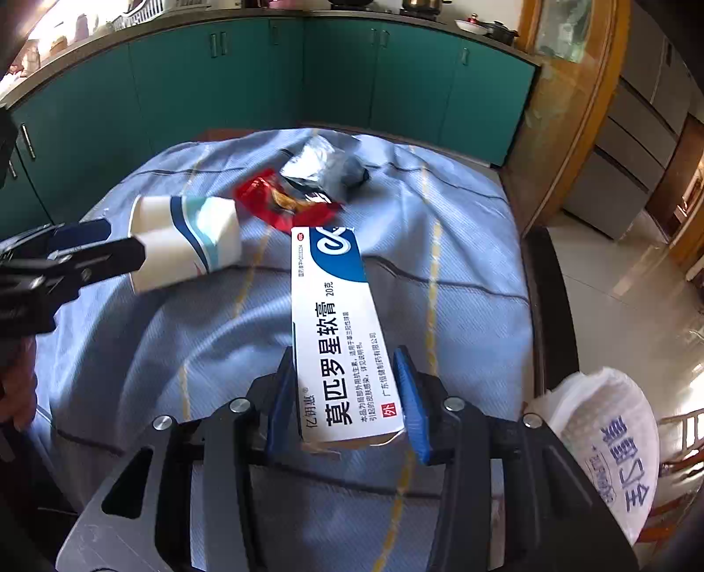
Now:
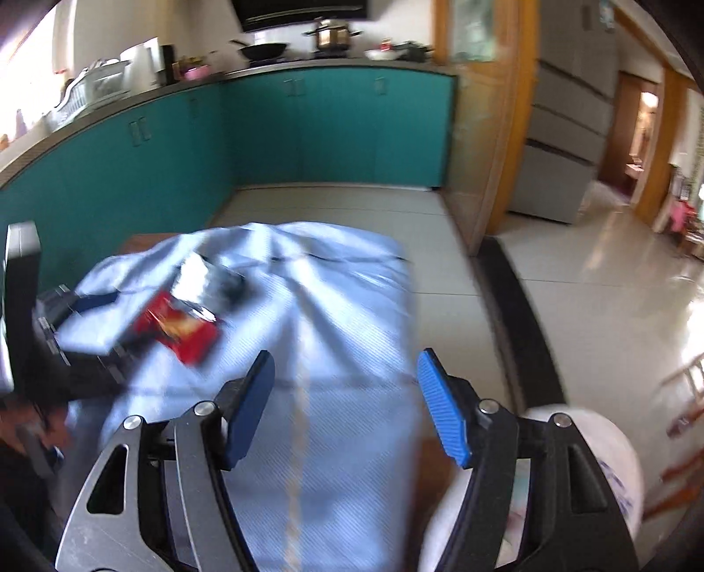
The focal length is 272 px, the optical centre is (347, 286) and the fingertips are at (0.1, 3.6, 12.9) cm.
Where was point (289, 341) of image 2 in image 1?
[419, 241]
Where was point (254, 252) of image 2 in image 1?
[371, 157]
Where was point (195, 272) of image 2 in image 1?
[319, 150]
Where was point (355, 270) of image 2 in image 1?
[471, 197]
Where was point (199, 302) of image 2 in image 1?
[318, 182]
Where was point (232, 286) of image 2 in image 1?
[356, 177]
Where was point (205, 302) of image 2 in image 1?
[325, 184]
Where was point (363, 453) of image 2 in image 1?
[488, 356]
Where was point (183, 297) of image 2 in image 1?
[296, 176]
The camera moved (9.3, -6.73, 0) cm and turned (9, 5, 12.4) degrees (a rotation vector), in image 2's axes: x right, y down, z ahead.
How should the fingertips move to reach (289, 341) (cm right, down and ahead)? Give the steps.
Match in image 1: (419, 241)
Lens distortion: small
Corrected for the turn = (419, 241) rotated by (-9, -5, -12.4) degrees = (387, 273)
Disparity in x = 387 - 289 = 98 px
Pixels from centre = 387 - 347 = 40 px
Depth = (focal length * move right - pixels from centre * move ahead) / disparity = (272 * 9.3 - 40 * 0) / 98 = (2529.6 - 0) / 98 = 2529.6 / 98 = 25.8 cm
Right of the camera ~ -5.7 cm
Down from the camera ~ 5.4 cm
From the fingertips = (right, down, depth) - fingertips = (-5.7, 5.4, 25.8) - (0.1, 3.6, 12.9) = (-5.8, 1.8, 12.9) cm
Would closing now pinch that exact spot? no
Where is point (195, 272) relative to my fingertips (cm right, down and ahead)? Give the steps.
Match in image 1: (319, 150)
Lens distortion: too large to triangulate
Depth ~ 25.7 cm
Right of the camera ~ -16.3 cm
Down from the camera ~ -1.5 cm
From the fingertips = (right, down, depth) - fingertips = (-16.3, -1.5, 25.7) - (0.1, 3.6, 12.9) = (-16.4, -5.1, 12.8) cm
Would closing now pinch that exact spot? no
